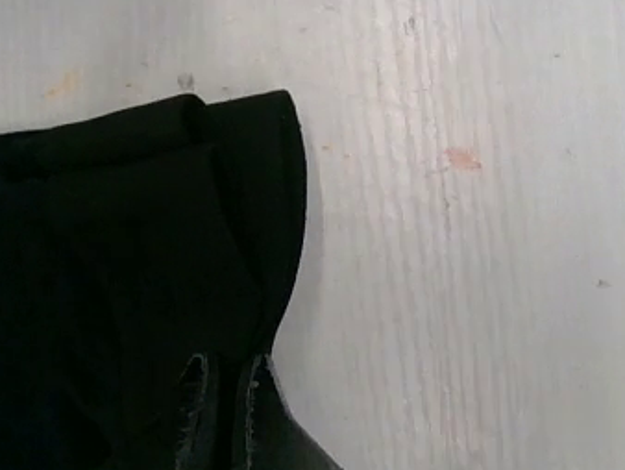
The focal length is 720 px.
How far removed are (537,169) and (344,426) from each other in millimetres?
80

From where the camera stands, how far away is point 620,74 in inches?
7.24

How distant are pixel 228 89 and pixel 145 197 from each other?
3.6 centimetres

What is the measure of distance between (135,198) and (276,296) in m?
0.040

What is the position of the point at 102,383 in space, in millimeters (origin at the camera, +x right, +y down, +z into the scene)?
(-50, 35, 168)

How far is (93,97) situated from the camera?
6.99 inches

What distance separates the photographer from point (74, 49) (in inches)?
6.98

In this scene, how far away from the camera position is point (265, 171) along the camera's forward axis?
168mm

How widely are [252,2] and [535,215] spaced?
0.088 meters

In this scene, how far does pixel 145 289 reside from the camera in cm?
16.5

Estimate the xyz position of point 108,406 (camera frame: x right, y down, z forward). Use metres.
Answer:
(-0.048, 0.041, 0.168)

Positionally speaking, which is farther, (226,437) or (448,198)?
(448,198)

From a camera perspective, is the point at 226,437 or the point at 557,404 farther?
the point at 557,404

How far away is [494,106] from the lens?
0.182m

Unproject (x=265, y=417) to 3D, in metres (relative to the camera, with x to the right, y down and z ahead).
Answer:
(-0.007, 0.027, 0.107)

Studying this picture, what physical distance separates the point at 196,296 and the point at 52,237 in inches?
1.46

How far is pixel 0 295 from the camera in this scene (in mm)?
168

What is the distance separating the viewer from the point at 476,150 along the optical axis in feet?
0.597

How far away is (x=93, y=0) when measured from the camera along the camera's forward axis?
0.583 ft

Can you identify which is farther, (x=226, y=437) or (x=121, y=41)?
(x=121, y=41)

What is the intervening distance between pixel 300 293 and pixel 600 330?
76 mm
